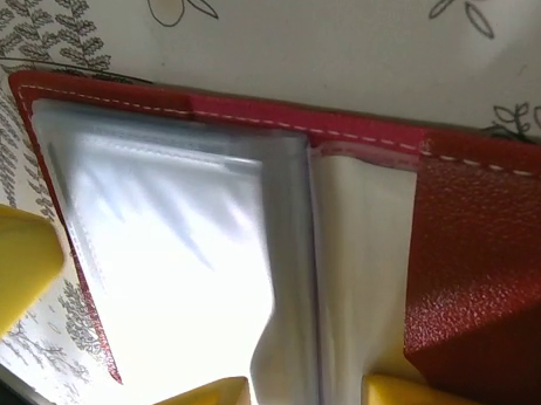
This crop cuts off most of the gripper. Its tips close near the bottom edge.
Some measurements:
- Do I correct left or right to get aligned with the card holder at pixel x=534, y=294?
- Right.
